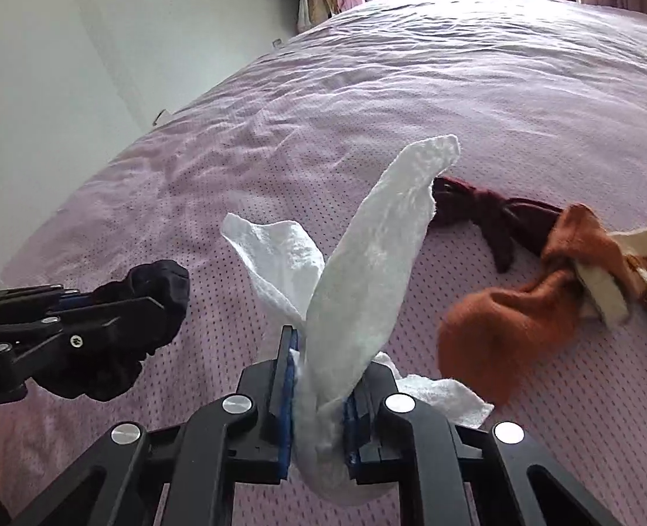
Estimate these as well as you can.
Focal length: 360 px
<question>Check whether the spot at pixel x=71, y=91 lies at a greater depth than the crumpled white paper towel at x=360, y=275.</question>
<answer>yes</answer>
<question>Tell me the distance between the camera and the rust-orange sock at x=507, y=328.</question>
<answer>Depth: 0.116 m.</answer>
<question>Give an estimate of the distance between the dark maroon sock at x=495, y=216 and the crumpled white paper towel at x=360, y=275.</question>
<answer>Best guess: 0.121 m.</answer>
